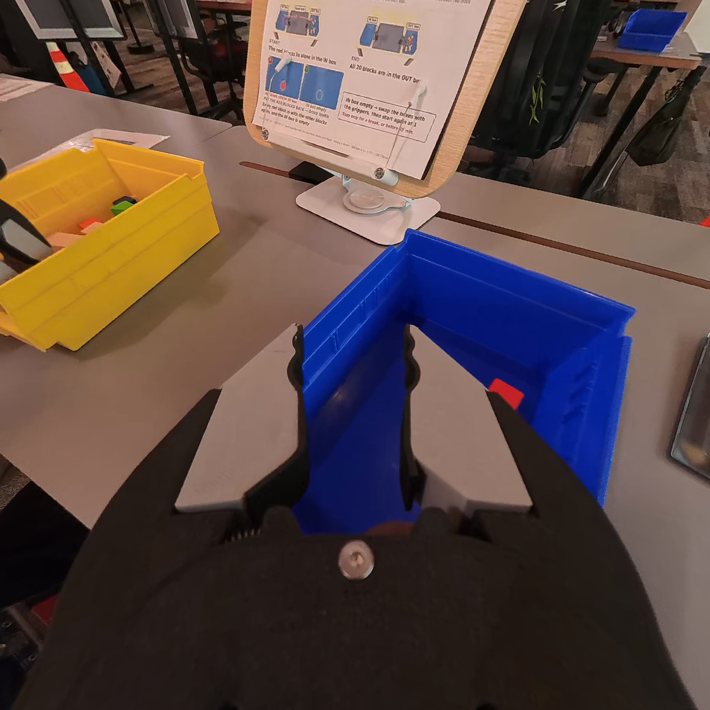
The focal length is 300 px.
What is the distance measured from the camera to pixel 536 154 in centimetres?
147.4

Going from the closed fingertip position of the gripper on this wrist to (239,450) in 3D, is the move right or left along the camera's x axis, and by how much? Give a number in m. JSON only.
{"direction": "left", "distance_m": 0.028}

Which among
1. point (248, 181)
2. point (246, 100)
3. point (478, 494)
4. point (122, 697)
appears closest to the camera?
point (122, 697)

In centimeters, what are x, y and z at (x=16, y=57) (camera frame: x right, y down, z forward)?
(-189.4, -166.2, 166.6)

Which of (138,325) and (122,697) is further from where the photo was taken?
(138,325)

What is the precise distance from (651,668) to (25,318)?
44.8 cm

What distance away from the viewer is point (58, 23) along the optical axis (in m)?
0.906

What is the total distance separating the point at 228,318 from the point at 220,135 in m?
0.616

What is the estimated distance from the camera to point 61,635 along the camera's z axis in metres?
0.044

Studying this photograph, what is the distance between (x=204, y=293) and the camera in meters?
0.406

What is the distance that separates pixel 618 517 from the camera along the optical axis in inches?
9.75

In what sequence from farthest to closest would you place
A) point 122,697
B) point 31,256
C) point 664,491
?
1. point 31,256
2. point 664,491
3. point 122,697

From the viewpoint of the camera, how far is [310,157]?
396 millimetres

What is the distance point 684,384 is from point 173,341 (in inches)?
22.63

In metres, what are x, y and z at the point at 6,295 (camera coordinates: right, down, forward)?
(-0.315, -0.054, 0.269)

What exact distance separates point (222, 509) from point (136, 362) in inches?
14.10

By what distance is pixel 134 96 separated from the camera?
10.822ft

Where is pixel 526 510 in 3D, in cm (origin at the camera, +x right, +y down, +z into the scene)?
(3.5, 3.2, 6.2)

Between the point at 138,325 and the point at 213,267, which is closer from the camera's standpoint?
the point at 138,325

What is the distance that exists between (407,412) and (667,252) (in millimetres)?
606

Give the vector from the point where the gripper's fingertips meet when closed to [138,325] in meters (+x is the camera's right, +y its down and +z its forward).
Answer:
(-0.271, -0.023, 0.221)

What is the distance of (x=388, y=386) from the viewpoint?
0.320 meters

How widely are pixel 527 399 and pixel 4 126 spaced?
1340 millimetres

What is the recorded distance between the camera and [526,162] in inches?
87.70

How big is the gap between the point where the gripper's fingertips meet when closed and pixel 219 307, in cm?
30.1

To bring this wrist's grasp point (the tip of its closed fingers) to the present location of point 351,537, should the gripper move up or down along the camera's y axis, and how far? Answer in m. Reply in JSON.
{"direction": "down", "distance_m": 0.047}
